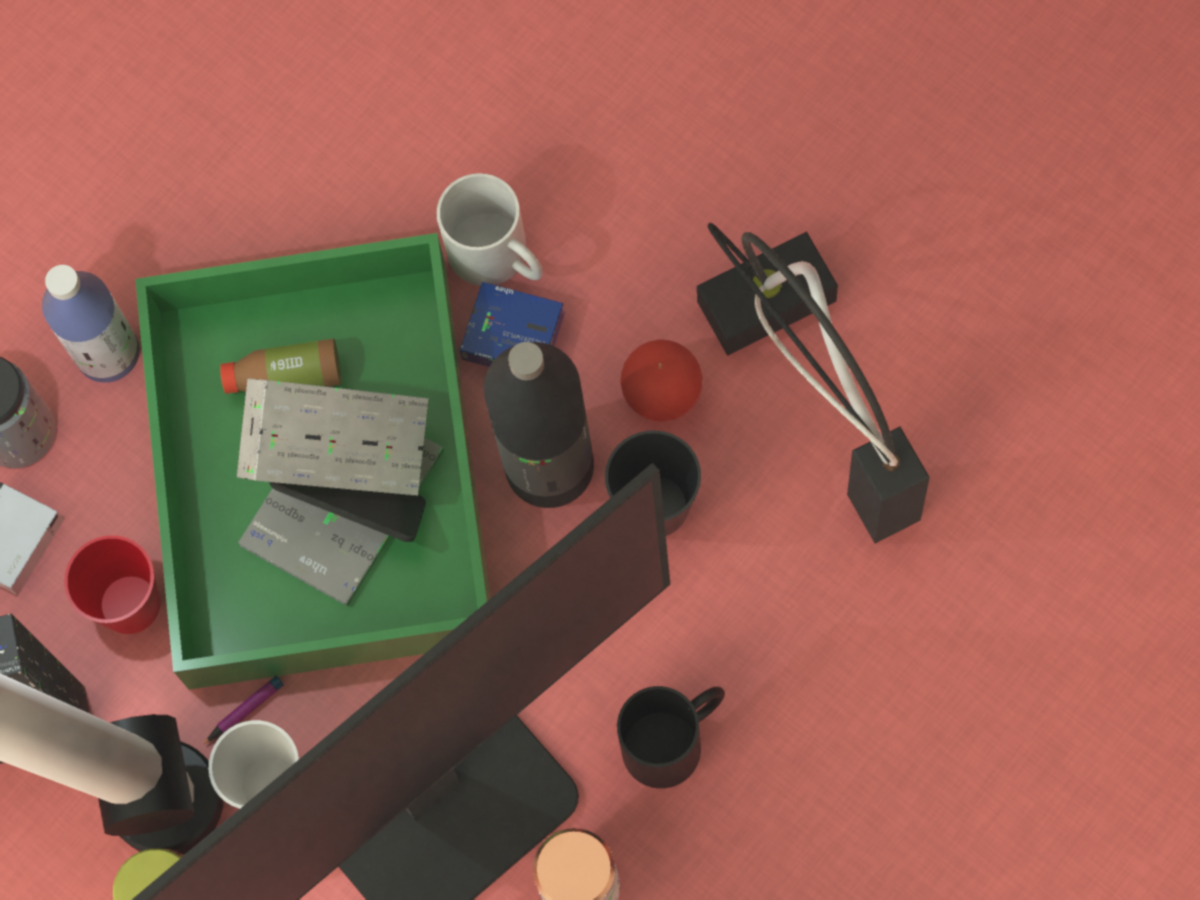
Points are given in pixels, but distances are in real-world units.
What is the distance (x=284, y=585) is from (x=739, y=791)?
484 millimetres

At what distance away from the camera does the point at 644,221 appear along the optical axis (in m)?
2.806

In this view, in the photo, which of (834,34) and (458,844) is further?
(834,34)

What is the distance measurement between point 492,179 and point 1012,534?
612 mm

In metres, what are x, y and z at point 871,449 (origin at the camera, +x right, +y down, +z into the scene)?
(0.250, 0.000, 2.569)

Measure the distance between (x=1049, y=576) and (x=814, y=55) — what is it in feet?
1.952

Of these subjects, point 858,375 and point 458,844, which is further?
point 458,844

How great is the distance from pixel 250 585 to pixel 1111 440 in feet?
2.787

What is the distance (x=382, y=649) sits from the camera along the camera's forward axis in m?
2.641

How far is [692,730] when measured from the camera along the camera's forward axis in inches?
103.93

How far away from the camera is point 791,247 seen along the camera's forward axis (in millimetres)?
2737

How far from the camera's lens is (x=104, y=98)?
9.445ft

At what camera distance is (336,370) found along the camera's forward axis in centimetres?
272.8

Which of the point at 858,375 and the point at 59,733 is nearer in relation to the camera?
the point at 59,733

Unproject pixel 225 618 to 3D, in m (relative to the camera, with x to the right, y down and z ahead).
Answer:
(-0.363, 0.163, 2.698)

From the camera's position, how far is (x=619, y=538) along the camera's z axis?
2302 millimetres

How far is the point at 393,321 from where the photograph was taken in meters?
2.784
